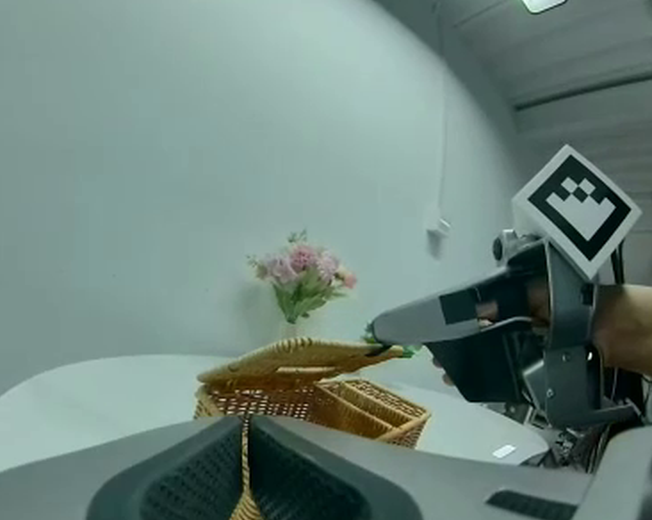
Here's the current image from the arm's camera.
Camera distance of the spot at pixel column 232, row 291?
I'd say 633 millimetres.
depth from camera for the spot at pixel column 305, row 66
Around 767 millimetres.
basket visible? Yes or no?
yes
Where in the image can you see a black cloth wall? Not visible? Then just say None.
None
